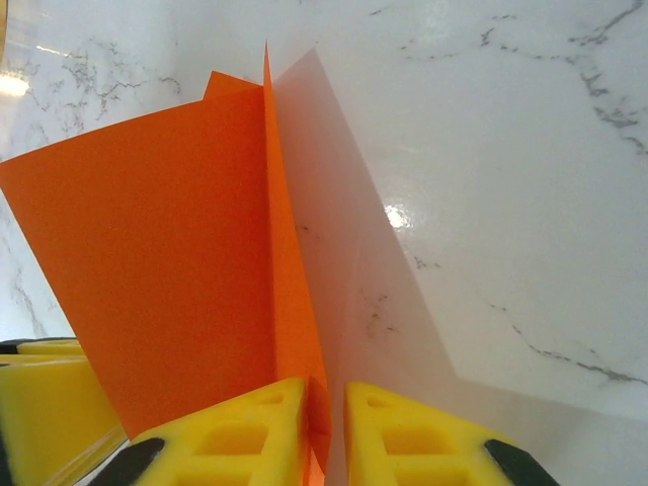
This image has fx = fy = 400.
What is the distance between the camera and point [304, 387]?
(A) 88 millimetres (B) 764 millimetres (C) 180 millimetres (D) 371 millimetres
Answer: A
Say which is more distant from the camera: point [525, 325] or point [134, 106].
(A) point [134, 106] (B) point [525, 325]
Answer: A
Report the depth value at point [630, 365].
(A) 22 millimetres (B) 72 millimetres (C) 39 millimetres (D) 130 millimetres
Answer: B
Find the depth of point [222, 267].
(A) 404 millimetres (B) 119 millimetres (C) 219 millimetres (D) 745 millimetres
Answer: B
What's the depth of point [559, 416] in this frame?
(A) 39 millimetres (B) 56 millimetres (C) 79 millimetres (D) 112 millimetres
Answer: C
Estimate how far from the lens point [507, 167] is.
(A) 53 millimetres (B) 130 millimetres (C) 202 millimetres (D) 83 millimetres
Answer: D
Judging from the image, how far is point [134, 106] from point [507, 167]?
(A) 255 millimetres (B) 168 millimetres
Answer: B
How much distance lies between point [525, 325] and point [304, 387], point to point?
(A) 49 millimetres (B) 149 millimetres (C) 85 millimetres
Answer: A
